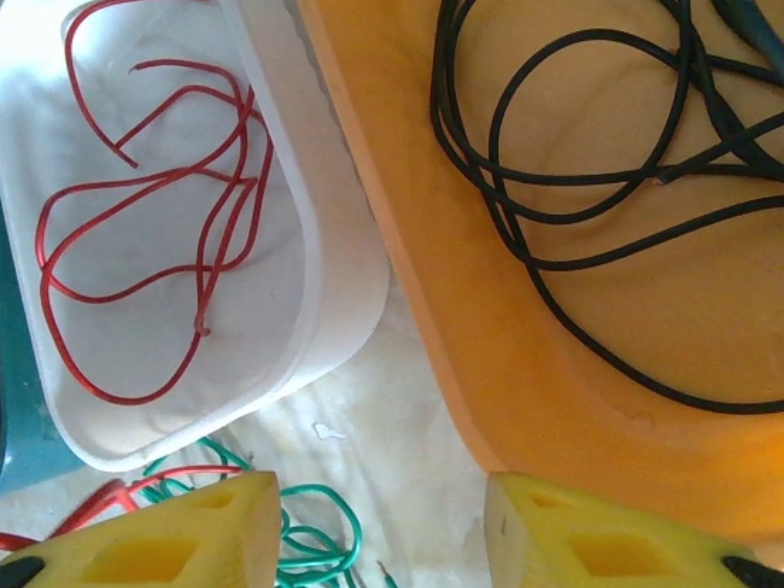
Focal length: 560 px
Decreasing the gripper's distance from the orange tray at [722, 311] requires a lateral move to the right.
toward the white plastic tub at [263, 354], the camera-relative depth direction for the orange tray at [722, 311]: farther
The white plastic tub at [263, 354] sits, compared with the orange tray at [722, 311], to the left in the photo.
